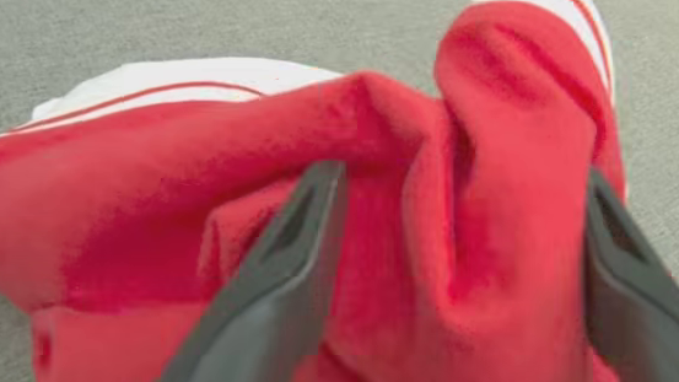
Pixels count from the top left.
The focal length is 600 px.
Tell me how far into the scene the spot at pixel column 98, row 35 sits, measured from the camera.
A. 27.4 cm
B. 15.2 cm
A. 27.4 cm
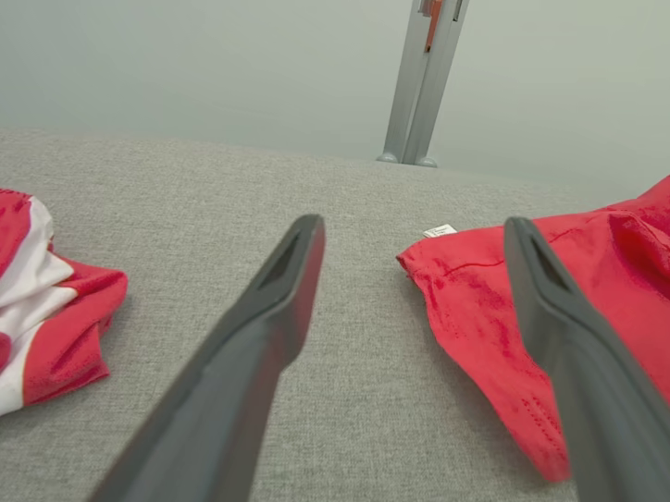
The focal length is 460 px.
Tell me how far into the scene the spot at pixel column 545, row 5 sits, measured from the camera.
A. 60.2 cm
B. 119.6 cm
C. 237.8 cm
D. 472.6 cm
A. 60.2 cm
